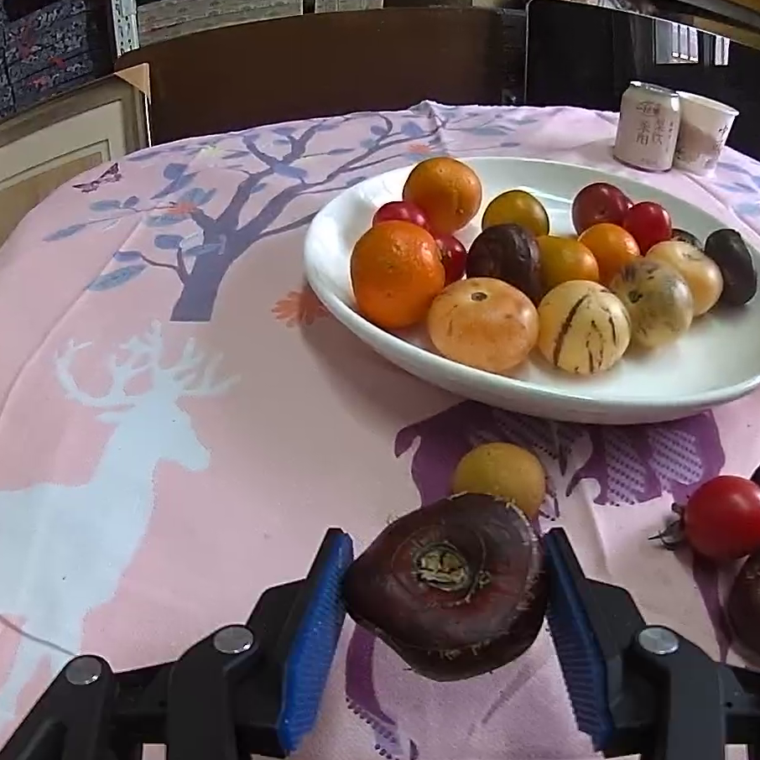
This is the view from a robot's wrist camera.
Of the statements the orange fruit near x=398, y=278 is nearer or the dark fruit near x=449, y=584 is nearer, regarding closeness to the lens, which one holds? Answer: the dark fruit is nearer
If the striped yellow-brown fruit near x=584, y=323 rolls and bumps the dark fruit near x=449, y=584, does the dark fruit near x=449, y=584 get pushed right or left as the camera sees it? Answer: left
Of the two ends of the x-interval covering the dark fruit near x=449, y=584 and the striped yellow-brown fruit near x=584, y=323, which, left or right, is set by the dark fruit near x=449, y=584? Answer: left
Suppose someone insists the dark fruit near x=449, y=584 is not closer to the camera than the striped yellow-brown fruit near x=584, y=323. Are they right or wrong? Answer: wrong
